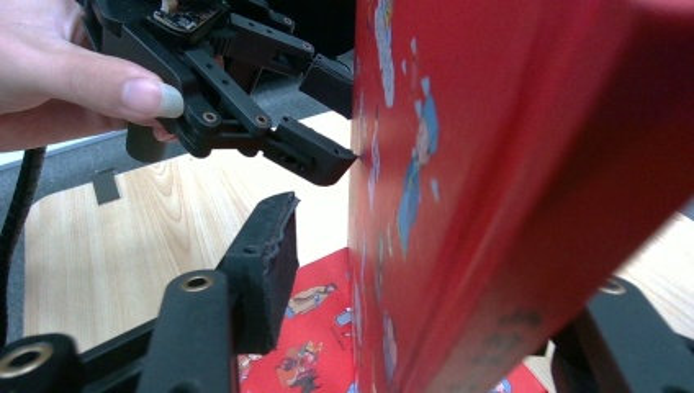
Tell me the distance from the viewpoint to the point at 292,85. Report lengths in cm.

165

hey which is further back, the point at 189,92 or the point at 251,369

point at 251,369

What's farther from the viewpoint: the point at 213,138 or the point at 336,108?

point at 336,108

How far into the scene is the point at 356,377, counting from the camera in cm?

23

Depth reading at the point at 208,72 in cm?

15

